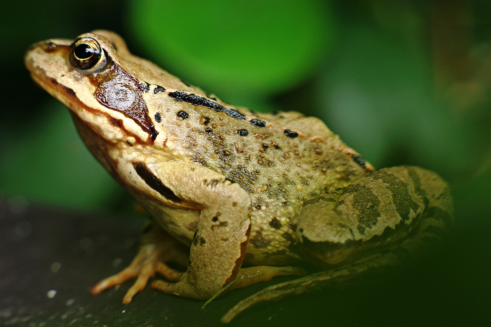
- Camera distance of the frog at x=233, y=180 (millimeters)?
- 58mm
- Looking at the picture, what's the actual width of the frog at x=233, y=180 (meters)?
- 0.033m
